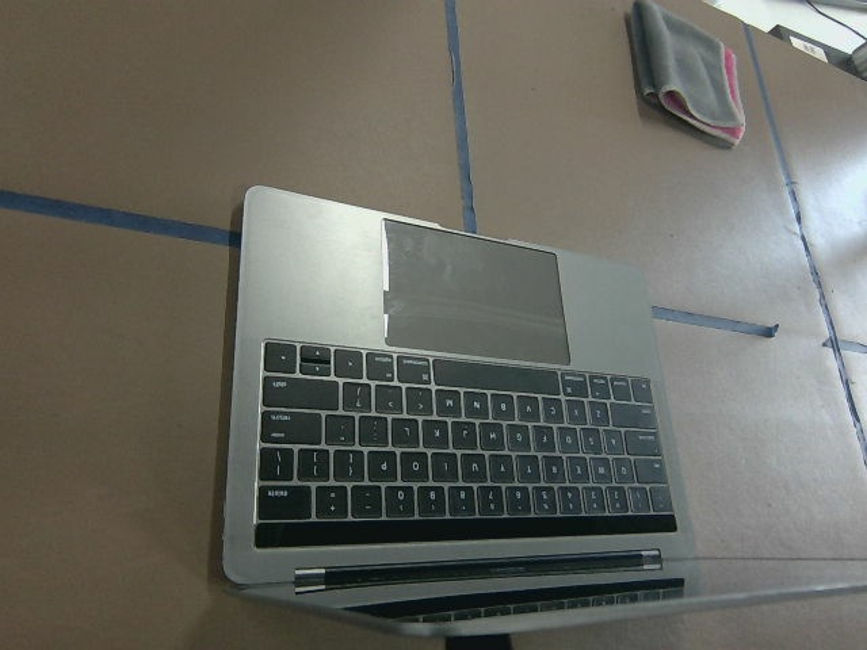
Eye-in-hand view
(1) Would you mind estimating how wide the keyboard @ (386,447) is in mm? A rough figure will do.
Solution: The span of the keyboard @ (386,447) from edge to edge is 104 mm.
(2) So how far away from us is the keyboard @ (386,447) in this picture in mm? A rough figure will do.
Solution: The distance between the camera and the keyboard @ (386,447) comes out to 349 mm.
